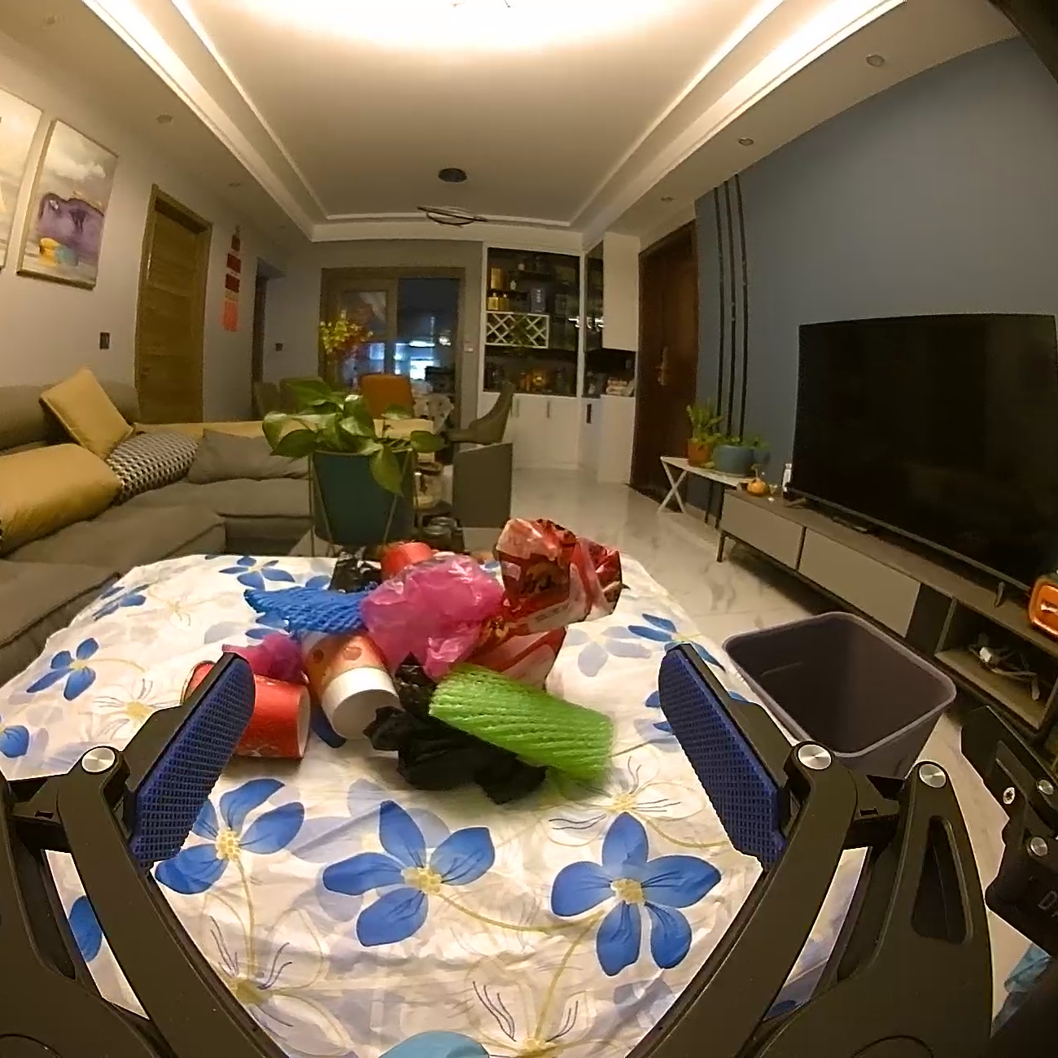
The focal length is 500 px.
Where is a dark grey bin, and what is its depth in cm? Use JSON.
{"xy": [845, 688], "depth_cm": 46.4}
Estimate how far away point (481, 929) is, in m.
0.185
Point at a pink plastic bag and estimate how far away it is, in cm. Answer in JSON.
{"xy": [434, 608], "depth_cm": 35.2}
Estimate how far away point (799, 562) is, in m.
1.667
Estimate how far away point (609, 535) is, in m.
2.803
